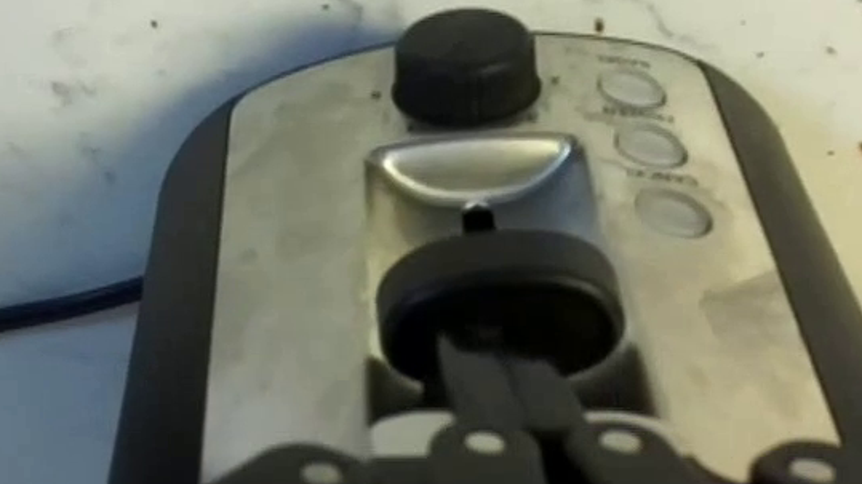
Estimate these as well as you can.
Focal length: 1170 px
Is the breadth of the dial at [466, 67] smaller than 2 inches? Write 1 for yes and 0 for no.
1

